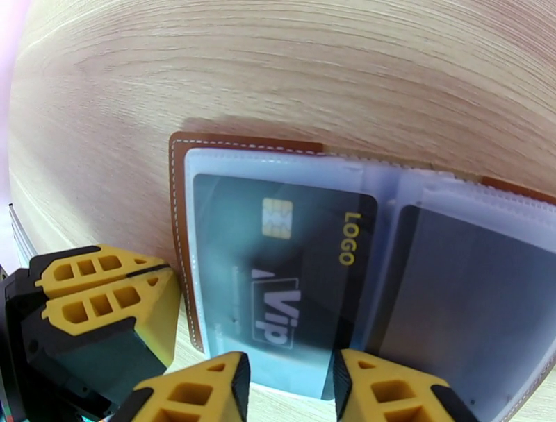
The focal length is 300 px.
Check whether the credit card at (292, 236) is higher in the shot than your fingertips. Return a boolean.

True.

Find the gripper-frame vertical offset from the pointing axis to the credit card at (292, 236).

Up by 1.7 in.

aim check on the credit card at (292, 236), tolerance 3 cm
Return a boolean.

false

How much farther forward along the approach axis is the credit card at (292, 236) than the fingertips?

Roughly 0.5 in.

